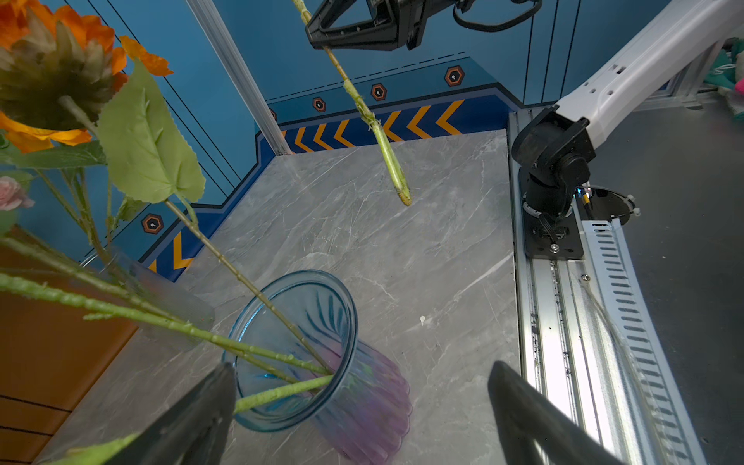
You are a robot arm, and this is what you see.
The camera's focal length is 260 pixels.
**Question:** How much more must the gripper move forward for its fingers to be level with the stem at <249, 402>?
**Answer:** 37 millimetres

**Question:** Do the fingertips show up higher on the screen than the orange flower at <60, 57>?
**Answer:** No

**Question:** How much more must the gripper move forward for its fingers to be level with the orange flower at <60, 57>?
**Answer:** 135 millimetres

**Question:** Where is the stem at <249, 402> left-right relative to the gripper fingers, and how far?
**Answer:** 68 millimetres to the left

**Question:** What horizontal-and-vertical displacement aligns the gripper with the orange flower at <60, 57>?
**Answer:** 190 millimetres to the left, 104 millimetres up

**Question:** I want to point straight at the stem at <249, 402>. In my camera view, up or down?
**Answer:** Down

